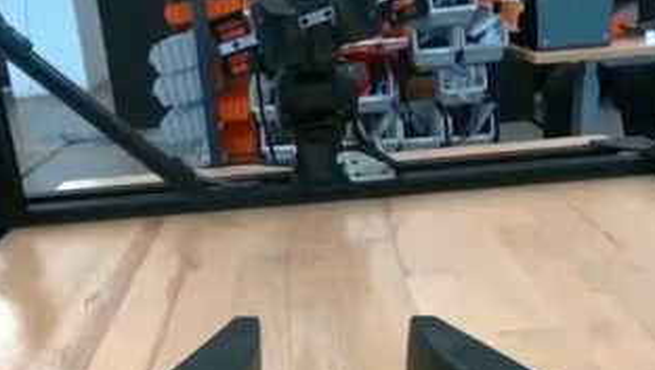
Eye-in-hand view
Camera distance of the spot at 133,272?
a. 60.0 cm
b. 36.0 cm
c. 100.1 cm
a. 60.0 cm
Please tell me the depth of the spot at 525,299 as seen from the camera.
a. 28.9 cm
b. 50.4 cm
b. 50.4 cm
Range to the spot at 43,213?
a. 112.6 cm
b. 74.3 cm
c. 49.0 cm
b. 74.3 cm
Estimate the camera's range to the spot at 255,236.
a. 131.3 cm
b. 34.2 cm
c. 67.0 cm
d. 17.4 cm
c. 67.0 cm
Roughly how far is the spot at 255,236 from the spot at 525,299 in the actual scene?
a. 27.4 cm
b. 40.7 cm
a. 27.4 cm
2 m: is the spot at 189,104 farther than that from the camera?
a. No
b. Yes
b. Yes
